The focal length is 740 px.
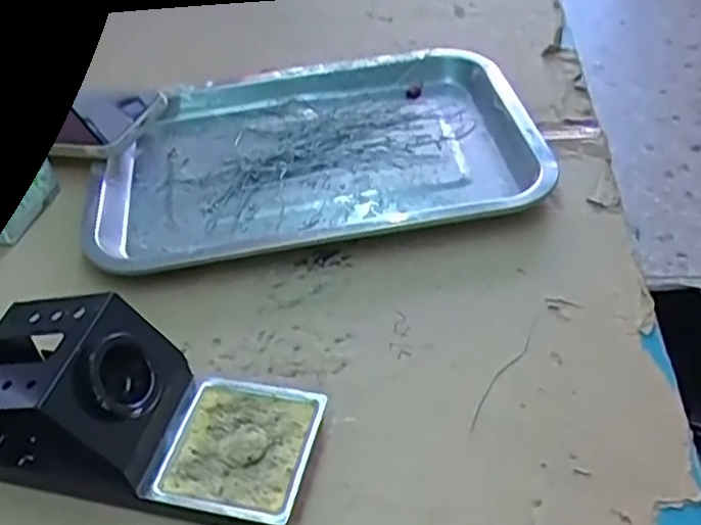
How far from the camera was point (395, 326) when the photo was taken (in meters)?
0.416

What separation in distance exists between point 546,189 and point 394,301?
4.76 inches

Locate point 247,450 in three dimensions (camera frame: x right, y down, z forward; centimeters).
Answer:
(-4.8, 8.8, 34.5)

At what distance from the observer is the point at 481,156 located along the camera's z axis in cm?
51.3

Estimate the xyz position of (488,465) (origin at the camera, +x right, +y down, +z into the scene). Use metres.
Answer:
(0.066, 0.097, 0.351)

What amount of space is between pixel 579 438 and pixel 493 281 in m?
0.111

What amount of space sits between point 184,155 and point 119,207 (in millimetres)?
67

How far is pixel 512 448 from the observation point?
356mm

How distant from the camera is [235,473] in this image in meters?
0.338

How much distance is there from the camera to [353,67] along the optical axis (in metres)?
0.595

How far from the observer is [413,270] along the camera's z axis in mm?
443

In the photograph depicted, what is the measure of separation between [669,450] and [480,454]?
0.088 meters

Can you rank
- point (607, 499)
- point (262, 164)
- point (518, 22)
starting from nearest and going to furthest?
point (607, 499) < point (262, 164) < point (518, 22)

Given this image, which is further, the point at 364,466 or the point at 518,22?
the point at 518,22

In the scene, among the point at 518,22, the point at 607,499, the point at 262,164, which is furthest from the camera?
the point at 518,22

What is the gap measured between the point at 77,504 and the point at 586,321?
0.279 metres

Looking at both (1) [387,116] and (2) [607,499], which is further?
(1) [387,116]

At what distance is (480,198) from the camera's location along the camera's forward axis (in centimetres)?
47.7

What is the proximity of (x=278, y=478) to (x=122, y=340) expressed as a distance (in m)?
0.096

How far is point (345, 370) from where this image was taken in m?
0.398

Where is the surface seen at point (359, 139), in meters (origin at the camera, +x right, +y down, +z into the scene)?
(0.006, -0.089, 0.534)

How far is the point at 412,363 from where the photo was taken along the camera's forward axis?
39.7cm

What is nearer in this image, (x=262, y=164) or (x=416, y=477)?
(x=416, y=477)
